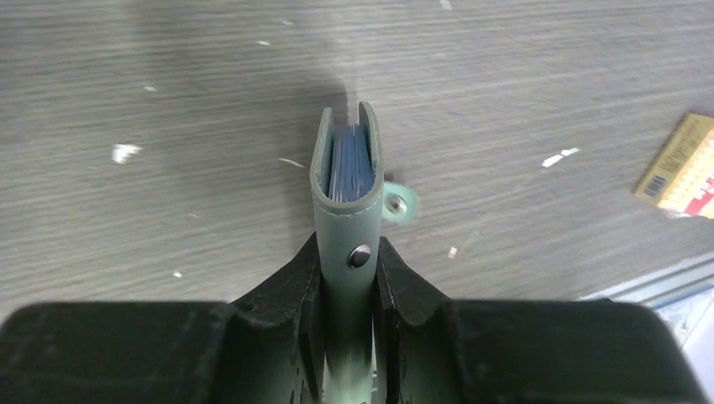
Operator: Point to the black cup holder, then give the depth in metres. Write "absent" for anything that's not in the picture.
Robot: absent
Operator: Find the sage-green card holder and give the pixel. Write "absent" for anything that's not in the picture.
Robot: x=345, y=211
